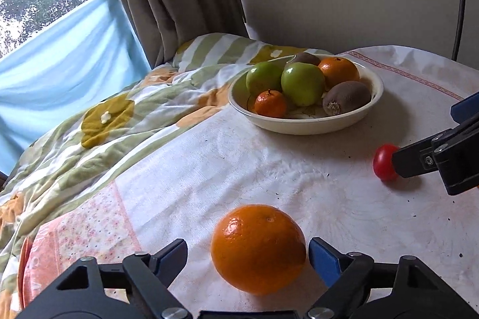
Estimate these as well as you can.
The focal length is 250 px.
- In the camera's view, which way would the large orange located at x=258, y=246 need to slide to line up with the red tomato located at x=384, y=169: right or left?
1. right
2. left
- 1.
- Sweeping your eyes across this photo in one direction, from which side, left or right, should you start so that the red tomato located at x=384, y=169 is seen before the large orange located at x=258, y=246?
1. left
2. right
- 2.
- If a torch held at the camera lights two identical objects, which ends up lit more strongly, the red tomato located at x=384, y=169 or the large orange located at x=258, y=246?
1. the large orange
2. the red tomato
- 1.
